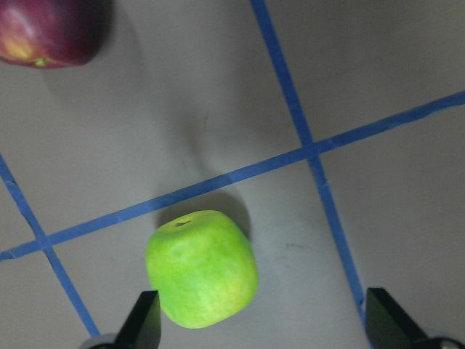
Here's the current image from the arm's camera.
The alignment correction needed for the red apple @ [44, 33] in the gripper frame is 0.120m left and 0.135m up.
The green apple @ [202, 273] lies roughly 0.062m from the fingertips.
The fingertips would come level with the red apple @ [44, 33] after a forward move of 0.043m.
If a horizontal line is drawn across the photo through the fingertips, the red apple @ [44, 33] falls above it.
